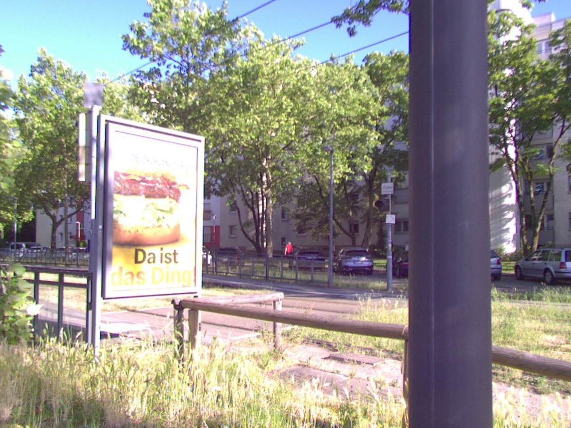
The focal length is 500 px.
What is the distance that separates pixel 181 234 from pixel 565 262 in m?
18.1

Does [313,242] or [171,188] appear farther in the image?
[313,242]

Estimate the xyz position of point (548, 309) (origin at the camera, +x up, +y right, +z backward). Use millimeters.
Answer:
(-1888, 5322, -10226)

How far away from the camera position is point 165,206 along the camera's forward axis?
5.91 m

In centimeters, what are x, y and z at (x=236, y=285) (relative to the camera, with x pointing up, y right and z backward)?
(-235, -167, -1660)

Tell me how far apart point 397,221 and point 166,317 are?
3937cm

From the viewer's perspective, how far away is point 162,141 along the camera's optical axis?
231 inches

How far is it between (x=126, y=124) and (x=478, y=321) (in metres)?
7.14

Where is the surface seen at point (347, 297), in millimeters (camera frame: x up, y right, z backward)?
(-2270, 1714, -13918)

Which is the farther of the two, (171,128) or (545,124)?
(545,124)

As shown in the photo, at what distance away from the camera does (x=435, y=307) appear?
11.1 m

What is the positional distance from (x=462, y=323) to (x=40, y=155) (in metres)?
36.7

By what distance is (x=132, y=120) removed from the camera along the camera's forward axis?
556cm

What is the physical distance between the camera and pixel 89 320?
349 inches

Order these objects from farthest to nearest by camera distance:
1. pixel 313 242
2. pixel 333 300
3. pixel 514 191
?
pixel 313 242 → pixel 514 191 → pixel 333 300

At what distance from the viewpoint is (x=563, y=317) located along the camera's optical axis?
972cm

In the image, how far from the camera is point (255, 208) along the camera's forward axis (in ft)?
168

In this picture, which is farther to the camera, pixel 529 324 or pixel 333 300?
pixel 333 300

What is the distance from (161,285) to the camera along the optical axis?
18.9 feet

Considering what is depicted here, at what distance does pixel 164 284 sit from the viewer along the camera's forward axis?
5773 millimetres

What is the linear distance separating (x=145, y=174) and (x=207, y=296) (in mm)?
1627

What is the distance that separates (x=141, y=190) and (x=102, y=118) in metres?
0.85

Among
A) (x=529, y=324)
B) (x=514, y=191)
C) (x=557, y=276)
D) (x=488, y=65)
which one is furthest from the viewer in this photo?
(x=514, y=191)
